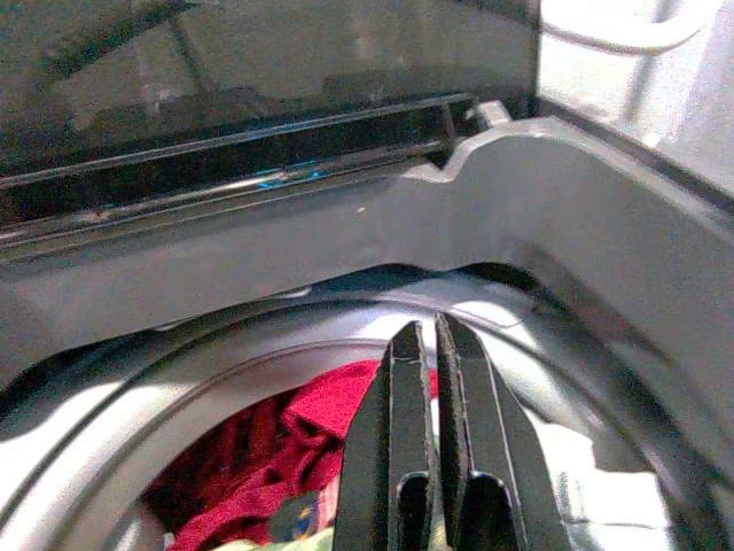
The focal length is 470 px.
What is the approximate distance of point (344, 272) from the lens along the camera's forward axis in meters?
0.304

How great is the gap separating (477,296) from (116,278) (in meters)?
0.236

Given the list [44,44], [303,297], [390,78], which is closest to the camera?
[44,44]

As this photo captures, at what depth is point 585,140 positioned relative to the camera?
251 millimetres

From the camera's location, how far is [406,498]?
69 millimetres

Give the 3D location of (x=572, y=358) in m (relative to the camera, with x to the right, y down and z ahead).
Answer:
(0.131, 0.055, 0.303)

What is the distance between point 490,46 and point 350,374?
0.249 m

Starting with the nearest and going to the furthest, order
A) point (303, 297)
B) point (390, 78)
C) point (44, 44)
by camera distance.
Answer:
point (44, 44) → point (390, 78) → point (303, 297)

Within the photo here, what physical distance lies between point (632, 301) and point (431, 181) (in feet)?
0.401

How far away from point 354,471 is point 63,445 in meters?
0.320

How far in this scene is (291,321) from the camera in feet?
1.178

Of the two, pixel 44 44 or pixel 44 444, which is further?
pixel 44 444

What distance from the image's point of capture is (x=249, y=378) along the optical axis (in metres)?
0.377

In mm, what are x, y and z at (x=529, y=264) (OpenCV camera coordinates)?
(100, -6, 295)

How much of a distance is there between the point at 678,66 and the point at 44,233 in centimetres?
66.6

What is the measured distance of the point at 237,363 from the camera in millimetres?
366

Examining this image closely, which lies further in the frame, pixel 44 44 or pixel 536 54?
pixel 536 54

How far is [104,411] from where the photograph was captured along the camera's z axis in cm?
32.3

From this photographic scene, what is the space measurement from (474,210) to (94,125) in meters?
0.215

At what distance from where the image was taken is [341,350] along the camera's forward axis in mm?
376

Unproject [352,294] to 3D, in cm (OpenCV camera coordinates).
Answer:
(-1.3, 1.4, 34.0)

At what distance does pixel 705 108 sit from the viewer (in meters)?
0.589

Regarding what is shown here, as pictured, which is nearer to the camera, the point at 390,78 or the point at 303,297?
the point at 390,78
